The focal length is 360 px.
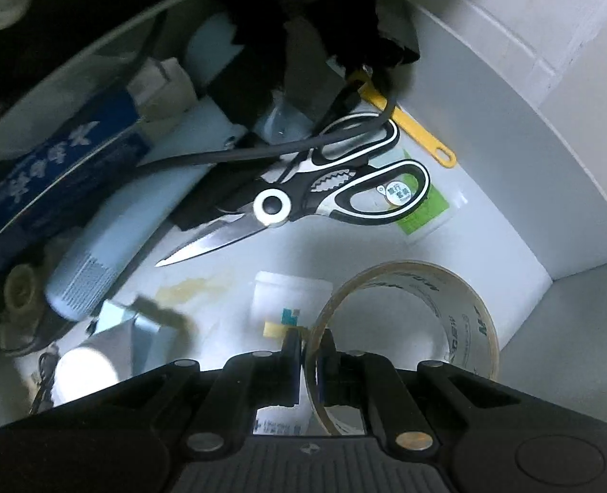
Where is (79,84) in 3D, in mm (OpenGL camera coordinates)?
(-130, 94, -161)

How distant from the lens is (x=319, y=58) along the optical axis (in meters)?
0.19

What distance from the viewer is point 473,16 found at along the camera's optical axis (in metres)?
0.19

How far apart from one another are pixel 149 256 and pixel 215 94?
11.9 cm

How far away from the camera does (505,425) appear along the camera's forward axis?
5.9 centimetres

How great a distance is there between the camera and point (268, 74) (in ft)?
0.63

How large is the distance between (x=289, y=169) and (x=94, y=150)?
5.30 inches

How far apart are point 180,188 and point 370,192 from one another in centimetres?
13.2

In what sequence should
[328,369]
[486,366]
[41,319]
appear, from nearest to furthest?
[328,369]
[486,366]
[41,319]

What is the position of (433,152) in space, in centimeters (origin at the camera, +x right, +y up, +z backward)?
(10.3, 7.5, -26.3)

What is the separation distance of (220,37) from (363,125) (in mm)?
118

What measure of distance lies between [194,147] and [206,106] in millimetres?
29

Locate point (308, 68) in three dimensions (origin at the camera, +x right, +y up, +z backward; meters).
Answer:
(0.002, 0.102, -0.187)

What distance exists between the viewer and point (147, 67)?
18.8cm

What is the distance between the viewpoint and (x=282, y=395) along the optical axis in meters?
0.10

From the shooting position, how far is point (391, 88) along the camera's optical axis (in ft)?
0.85

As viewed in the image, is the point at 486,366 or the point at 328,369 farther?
the point at 486,366

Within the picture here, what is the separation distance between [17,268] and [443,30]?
33.9cm

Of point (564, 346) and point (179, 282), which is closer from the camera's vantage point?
point (564, 346)

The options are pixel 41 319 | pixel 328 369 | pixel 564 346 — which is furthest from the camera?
pixel 41 319

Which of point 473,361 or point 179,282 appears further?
point 179,282

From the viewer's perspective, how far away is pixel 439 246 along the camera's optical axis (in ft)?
0.81

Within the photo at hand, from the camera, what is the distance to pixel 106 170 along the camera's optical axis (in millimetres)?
204
